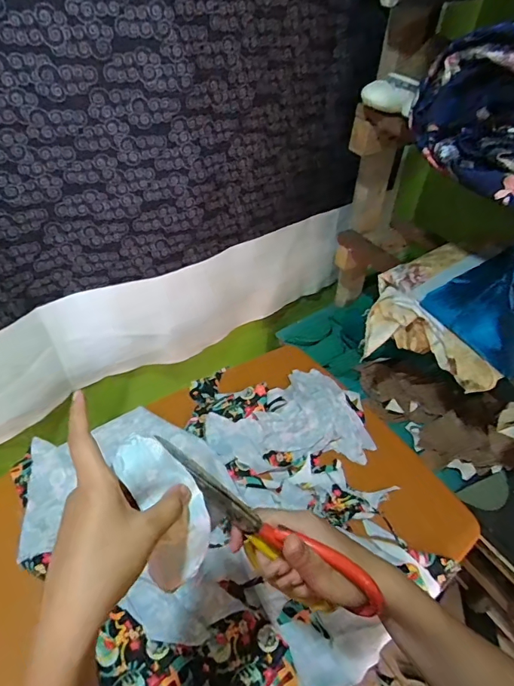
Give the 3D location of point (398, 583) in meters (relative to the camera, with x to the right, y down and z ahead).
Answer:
(0.110, 0.187, 0.343)

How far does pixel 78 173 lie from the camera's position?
63.1 centimetres

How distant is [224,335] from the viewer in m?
0.988

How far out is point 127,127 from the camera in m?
0.621

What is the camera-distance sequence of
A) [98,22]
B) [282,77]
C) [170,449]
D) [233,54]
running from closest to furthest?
[170,449]
[98,22]
[233,54]
[282,77]

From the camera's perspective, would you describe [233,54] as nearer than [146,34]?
No

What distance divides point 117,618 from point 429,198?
3.731 feet

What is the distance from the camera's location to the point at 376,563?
351mm

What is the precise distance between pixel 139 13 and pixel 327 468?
0.675 metres

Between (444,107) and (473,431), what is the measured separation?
566 millimetres

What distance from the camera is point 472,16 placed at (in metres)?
0.775

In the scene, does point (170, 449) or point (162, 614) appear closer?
point (170, 449)

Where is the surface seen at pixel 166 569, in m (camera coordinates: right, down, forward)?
(-0.067, 0.169, 0.330)

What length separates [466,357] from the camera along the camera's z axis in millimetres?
656

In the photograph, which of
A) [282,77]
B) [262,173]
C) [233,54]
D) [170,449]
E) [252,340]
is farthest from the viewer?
[252,340]

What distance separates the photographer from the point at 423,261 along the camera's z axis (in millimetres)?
755

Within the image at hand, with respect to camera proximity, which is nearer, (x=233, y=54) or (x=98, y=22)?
(x=98, y=22)

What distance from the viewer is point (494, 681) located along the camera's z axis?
0.328 metres

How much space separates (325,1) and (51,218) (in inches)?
20.90

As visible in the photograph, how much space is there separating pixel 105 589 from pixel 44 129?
56.3 cm

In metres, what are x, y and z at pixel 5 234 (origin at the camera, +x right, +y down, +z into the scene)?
(-0.358, -0.154, 0.629)

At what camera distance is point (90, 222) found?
68.7 cm

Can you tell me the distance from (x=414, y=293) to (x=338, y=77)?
401 millimetres
